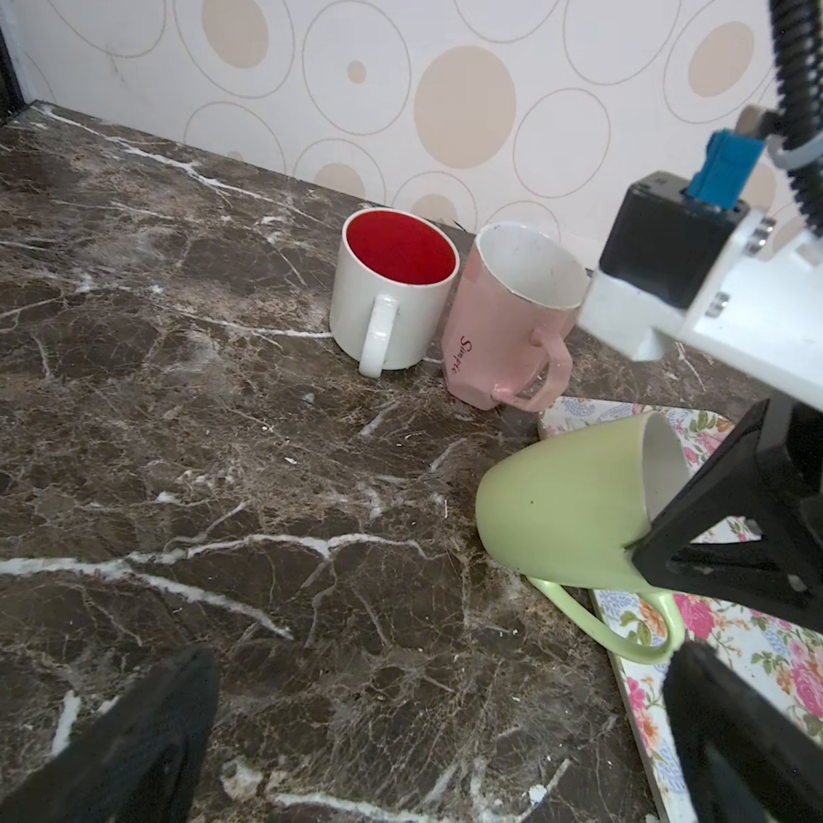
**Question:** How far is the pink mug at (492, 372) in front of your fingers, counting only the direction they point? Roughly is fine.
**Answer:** 23 centimetres.

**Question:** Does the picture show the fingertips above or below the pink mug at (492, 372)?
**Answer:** Below.

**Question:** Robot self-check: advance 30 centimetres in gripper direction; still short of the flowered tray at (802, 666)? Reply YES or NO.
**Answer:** NO.

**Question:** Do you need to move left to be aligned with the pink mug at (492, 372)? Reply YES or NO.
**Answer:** NO.

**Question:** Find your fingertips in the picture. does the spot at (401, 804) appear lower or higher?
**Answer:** Lower.

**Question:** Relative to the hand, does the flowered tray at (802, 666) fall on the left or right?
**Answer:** Right.

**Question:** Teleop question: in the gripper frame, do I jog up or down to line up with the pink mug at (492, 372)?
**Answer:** Down.

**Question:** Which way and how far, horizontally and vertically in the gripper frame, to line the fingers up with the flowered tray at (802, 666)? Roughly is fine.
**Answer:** Right 25 centimetres / down 20 centimetres.

